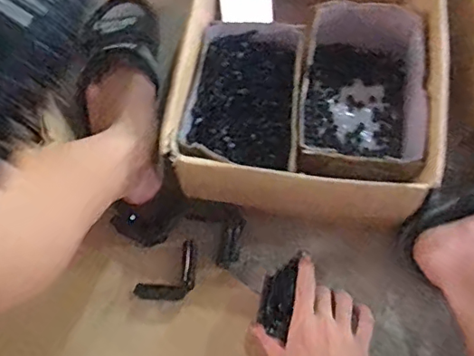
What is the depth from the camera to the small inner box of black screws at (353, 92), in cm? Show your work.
Opposite edges: (362, 3), (362, 180)
Actual size across the line of sight ~ 22.6 cm
Size in pixels = 180 - 3 = 177 px
Focal length ~ 520 px
Depth = focal length * actual size / size in pixels = 520 * 22.6 / 177 = 66.4 cm
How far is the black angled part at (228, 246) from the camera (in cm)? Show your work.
Opposite edges: (234, 218), (226, 269)
Actual size across the line of sight ~ 6.2 cm
Size in pixels = sqrt((234 - 226)**2 + (269 - 218)**2) = 52 px
Depth = focal length * actual size / size in pixels = 520 * 6.2 / 52 = 62.0 cm
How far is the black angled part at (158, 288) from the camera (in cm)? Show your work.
Opposite edges: (135, 296), (194, 243)
Actual size across the line of sight ~ 9.5 cm
Size in pixels = sqrt((194 - 135)**2 + (296 - 243)**2) = 79 px
Depth = focal length * actual size / size in pixels = 520 * 9.5 / 79 = 62.5 cm
